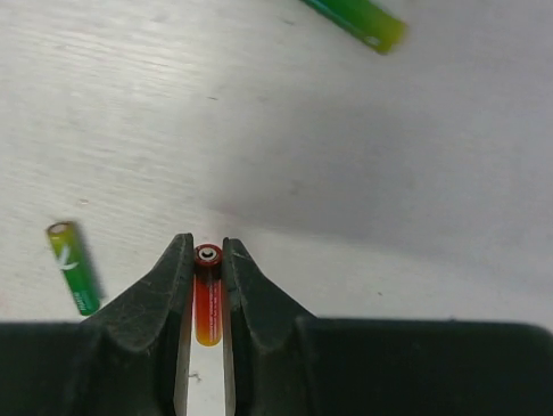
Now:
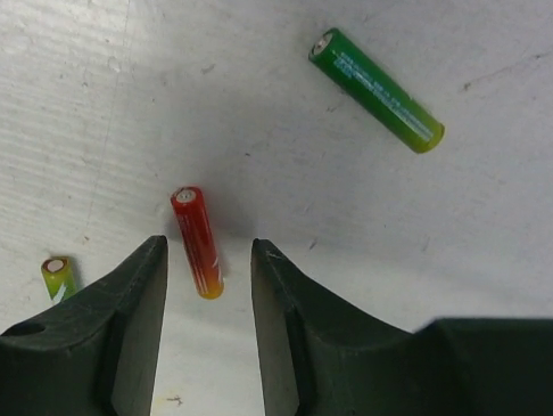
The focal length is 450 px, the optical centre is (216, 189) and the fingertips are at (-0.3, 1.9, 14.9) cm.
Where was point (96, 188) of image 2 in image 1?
[84, 148]
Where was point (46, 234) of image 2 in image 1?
[48, 199]
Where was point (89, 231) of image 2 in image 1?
[85, 194]
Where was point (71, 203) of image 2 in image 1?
[65, 166]
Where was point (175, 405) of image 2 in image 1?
[195, 382]
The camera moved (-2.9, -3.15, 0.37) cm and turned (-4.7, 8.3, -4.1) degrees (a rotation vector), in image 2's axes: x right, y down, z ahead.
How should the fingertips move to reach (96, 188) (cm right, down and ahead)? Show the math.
In image 1: (84, 148)
Lens distortion: small
Without the rotation = (84, 148) rotated by (4.7, -8.3, 4.1) degrees = (12, 95)
Parallax in y = 95 - 188 = -93 px
Pixels from centre = 95 - 189 = -94 px
Depth = (focal length * move down - pixels from centre * move ahead) / parallax = (450 * (-3.15) - (-94) * 0.37) / (-93) = (-1417.5 - (-34.78)) / (-93) = -1382.72 / (-93) = 14.9 cm
Right of the camera = (x - centre x) * depth / focal length = (96 - 216) * 14.9 / 450 = -4.0 cm
Down from the camera = (y - centre y) * depth / focal length = (188 - 189) * 14.9 / 450 = 0.0 cm
From the fingertips = (right, down, depth) - fingertips = (-4.0, 0.0, 14.9) - (-0.3, 1.9, 14.9) = (-3.7, -1.9, 0.0) cm
Would the fingertips close on that exact spot? maybe
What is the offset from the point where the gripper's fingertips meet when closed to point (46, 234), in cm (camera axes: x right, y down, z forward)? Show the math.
In image 1: (48, 199)
Lens distortion: small
Without the rotation = (48, 199) rotated by (4.7, -8.3, 4.1) degrees = (-31, 146)
Parallax in y = 146 - 234 = -88 px
Pixels from centre = 146 - 189 = -43 px
Depth = (focal length * move down - pixels from centre * move ahead) / parallax = (450 * (-3.15) - (-43) * 0.37) / (-88) = (-1417.5 - (-15.91)) / (-88) = -1401.59 / (-88) = 15.9 cm
Right of the camera = (x - centre x) * depth / focal length = (46 - 216) * 15.9 / 450 = -6.0 cm
Down from the camera = (y - centre y) * depth / focal length = (234 - 189) * 15.9 / 450 = 1.6 cm
From the fingertips = (right, down, depth) - fingertips = (-6.0, 1.6, 15.9) - (-0.3, 1.9, 14.9) = (-5.7, -0.3, 1.0) cm
Would the fingertips close on that exact spot? no
